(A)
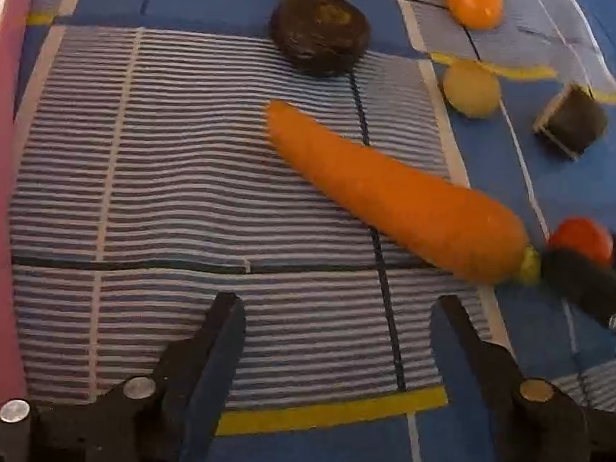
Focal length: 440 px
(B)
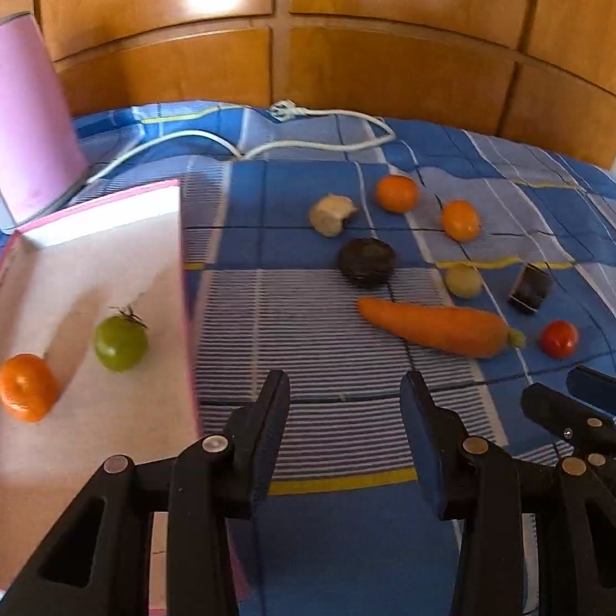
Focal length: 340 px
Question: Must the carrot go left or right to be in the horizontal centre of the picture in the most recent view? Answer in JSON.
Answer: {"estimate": "left"}

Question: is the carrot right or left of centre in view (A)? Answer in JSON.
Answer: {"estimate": "right"}

